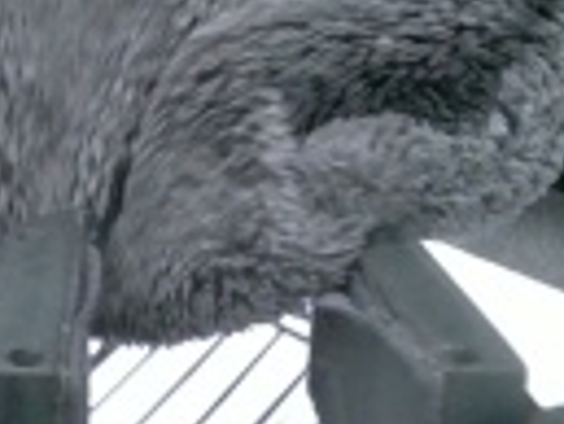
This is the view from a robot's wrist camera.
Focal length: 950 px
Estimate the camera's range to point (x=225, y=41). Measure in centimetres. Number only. 11.6
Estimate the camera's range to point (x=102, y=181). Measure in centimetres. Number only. 10.4
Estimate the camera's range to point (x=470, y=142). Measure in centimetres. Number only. 10.8
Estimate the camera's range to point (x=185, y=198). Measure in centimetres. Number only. 9.9
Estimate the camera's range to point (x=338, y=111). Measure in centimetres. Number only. 10.7
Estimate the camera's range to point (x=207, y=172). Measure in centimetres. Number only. 10.0
